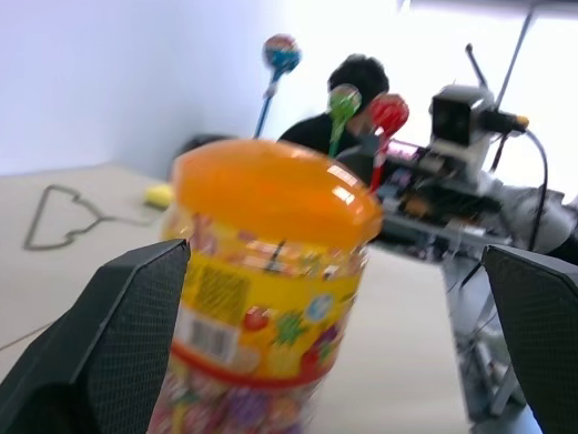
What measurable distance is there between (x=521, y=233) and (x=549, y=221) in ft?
0.088

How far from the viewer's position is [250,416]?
0.276 metres

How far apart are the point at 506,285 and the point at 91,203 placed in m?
0.732

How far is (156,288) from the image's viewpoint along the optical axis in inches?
3.22

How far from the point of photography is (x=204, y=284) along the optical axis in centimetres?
25.3

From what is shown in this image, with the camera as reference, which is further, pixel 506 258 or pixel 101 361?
pixel 506 258

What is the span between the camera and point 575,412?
0.066 m

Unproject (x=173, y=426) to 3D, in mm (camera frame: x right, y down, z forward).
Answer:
(-77, 140, 288)

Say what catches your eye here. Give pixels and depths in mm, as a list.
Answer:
- jar (264, 329): 252 mm

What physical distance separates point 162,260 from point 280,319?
0.173 metres

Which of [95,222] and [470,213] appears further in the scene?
[95,222]

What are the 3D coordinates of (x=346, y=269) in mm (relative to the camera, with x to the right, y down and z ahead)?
(34, 31, 256)

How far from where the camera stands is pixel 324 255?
0.814 feet

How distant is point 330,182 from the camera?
257mm

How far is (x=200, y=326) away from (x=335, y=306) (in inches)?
3.19

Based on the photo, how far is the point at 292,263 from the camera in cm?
24.5

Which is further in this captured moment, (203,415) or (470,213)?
(470,213)

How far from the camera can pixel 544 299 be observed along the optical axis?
76mm
